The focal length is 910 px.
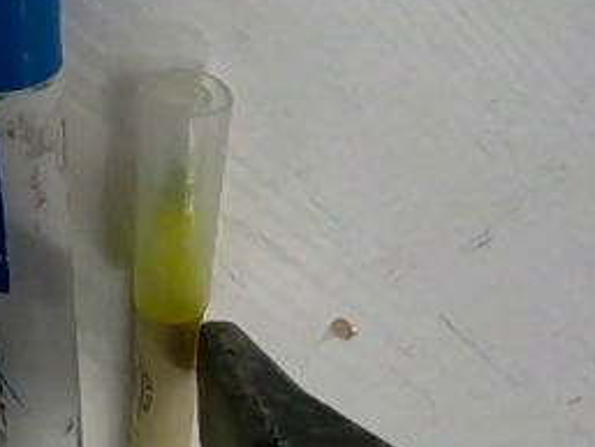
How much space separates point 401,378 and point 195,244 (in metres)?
0.07

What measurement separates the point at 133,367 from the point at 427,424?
0.07 metres

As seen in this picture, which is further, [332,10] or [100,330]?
[100,330]

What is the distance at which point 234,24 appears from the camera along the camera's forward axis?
0.416ft

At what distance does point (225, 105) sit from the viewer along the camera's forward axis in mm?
129

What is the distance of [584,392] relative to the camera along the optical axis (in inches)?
8.57

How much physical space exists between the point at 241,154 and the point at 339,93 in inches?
0.67

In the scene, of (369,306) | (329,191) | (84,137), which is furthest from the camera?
(369,306)

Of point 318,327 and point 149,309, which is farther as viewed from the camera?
point 318,327

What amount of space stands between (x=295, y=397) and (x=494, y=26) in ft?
0.22

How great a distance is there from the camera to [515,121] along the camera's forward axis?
0.16 meters

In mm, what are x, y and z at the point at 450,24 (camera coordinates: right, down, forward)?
(22, -29, 141)

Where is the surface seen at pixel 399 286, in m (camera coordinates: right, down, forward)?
(0.018, 0.012, 0.173)

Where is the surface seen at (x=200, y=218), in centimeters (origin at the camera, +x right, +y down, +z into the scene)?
(-1.5, -0.1, 13.7)

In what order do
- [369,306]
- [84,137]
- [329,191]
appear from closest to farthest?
1. [84,137]
2. [329,191]
3. [369,306]

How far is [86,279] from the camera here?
0.474 feet

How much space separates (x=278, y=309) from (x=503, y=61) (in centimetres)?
5.5

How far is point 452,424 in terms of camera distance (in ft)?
0.68

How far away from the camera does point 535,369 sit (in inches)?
8.10

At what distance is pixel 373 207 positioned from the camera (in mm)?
159

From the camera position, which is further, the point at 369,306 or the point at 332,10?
the point at 369,306

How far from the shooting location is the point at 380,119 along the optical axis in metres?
0.15
